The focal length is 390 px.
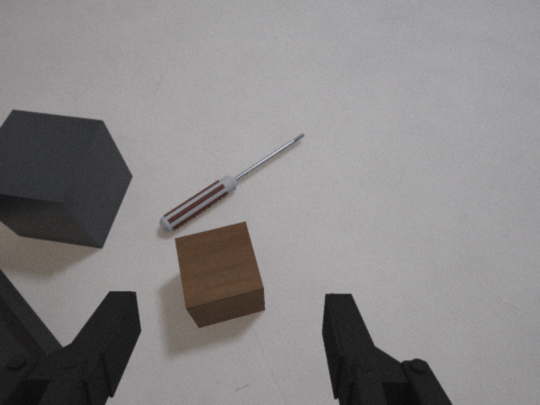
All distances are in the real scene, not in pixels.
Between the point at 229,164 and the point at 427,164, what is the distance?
0.143 m

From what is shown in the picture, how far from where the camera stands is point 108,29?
1.201 feet

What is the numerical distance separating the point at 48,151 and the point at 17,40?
0.215 meters

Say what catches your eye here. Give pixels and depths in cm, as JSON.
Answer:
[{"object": "screwdriver", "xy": [210, 195], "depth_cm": 25.5}, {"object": "block", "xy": [219, 274], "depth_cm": 19.8}]

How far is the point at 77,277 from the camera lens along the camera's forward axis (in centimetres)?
23.9

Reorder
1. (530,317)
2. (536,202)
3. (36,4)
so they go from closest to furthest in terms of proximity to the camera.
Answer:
(530,317), (536,202), (36,4)

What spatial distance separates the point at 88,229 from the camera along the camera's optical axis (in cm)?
22.9

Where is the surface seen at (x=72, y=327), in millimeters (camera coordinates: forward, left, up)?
(223, 113, -72)

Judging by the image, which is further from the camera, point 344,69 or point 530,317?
point 344,69

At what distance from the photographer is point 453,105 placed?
0.312 metres

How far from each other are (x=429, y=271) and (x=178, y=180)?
177 millimetres

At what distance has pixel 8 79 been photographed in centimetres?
33.1

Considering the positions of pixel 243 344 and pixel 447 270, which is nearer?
pixel 243 344

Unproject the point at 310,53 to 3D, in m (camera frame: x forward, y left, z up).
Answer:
(0.346, -0.036, 0.132)

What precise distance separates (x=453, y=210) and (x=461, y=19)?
0.712ft

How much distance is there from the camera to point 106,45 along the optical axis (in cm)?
35.3

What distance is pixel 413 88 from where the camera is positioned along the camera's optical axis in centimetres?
32.2

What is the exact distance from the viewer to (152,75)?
13.09 inches
